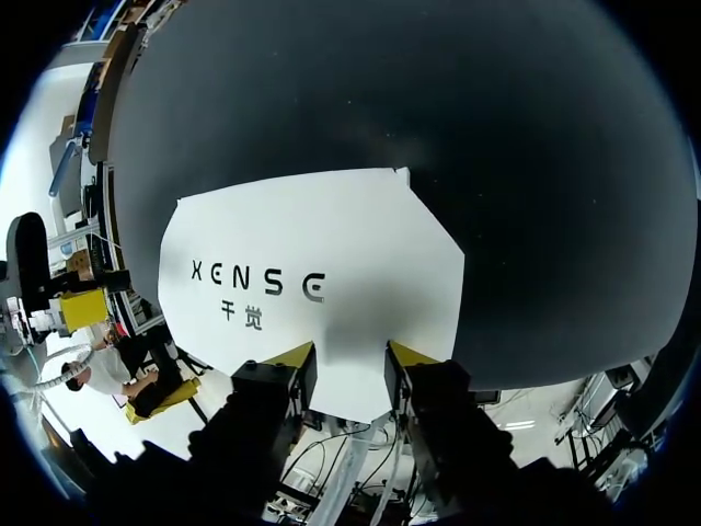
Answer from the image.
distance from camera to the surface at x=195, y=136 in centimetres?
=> 19.2 cm
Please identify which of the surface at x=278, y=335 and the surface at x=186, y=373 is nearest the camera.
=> the surface at x=278, y=335
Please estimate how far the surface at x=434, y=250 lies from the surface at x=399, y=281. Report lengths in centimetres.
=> 2.5 cm
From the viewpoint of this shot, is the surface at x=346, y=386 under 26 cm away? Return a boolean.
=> true
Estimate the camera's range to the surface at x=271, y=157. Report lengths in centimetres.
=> 16.9 cm
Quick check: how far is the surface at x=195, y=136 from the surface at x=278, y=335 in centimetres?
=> 24.2 cm
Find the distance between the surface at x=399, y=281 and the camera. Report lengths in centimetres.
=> 12.3 cm
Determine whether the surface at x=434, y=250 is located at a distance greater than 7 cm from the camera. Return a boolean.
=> true
